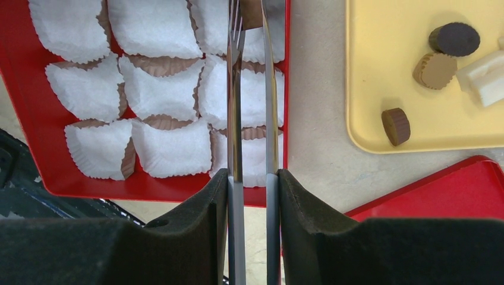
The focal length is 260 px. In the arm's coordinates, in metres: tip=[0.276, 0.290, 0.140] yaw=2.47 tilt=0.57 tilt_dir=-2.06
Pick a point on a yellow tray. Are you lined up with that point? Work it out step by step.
Yellow tray: pixel (391, 25)
Going straight down, the gripper lands at: (268, 125)
Gap right in the picture ≈ 0.104 m
Gap up in the picture ≈ 0.089 m
Picture right, in the arm's axes = (cos(yaw), sin(yaw)) = (cos(2.47), sin(2.47)) = (-0.783, 0.622)
Picture up, in the arm's axes = (-sin(yaw), cos(yaw)) = (-0.622, -0.783)
Move = gap right × picture right + gap up × picture up = 0.104 × (-0.783, 0.622) + 0.089 × (-0.622, -0.783) = (-0.137, -0.005) m
Goal = tip + move = (0.276, 0.290) + (-0.137, -0.005) = (0.139, 0.285) m
Distance to move = √((-0.137)² + (-0.005)²) = 0.137 m
Lined up (within 0.02 m)? 0.137 ≥ 0.02, so no
